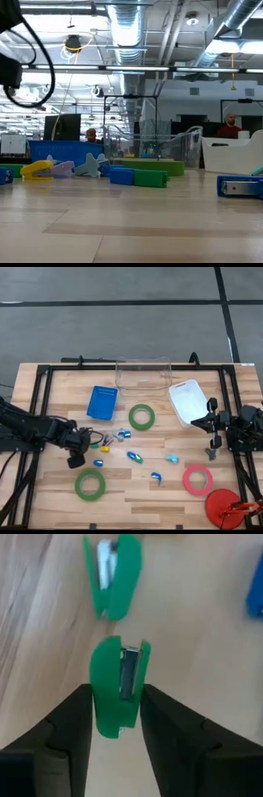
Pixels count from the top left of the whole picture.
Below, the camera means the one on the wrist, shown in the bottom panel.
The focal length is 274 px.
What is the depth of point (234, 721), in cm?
14.3
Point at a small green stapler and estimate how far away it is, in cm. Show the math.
Location: (118, 683)
Edges: (105, 736), (122, 648)
Span in pixels = √((122 − 105)² + (736 − 648)²) = 90 px
Actual span ≈ 3.4 cm
Depth = focal length × actual span ÷ span in pixels = 274 × 3.4 ÷ 90 = 10.4 cm
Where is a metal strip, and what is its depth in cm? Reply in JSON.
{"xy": [129, 665], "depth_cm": 10.2}
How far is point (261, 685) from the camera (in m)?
0.141
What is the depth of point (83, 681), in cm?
14.0
